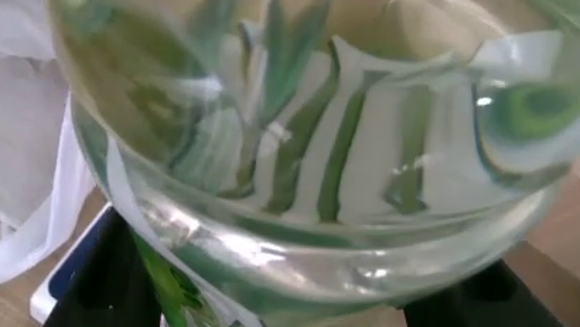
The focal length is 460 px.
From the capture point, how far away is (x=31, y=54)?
0.443m

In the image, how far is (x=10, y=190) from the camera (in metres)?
0.397

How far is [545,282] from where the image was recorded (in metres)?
0.590

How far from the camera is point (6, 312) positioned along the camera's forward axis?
356 mm

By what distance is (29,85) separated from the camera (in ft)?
1.465

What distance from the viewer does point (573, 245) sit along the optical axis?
558 millimetres

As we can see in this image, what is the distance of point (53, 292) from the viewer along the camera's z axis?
32.5 centimetres

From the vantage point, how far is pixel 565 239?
21.95 inches

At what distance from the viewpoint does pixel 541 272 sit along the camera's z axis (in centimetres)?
59.3
